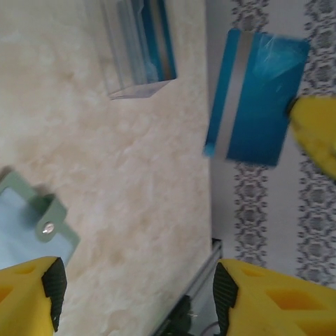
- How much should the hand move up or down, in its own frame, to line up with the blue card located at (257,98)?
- Roughly 1.4 inches up.
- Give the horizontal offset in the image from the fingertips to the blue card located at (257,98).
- About 3.1 inches right, I think.
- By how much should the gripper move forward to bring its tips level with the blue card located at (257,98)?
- Something like 4.6 inches.
